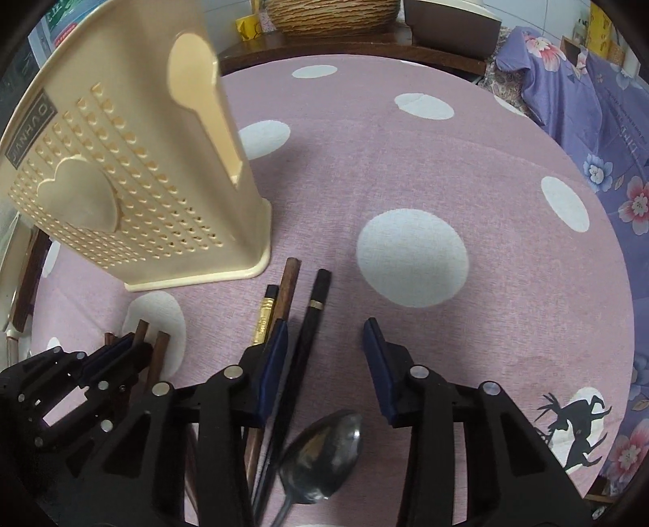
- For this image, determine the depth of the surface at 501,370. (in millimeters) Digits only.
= 105
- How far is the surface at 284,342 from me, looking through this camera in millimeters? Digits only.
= 105
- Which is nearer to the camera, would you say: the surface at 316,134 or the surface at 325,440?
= surface at 325,440
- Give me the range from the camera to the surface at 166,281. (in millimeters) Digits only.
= 150
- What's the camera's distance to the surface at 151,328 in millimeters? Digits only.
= 139
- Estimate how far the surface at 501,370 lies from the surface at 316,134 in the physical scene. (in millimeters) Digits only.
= 236
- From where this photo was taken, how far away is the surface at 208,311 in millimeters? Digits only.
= 143
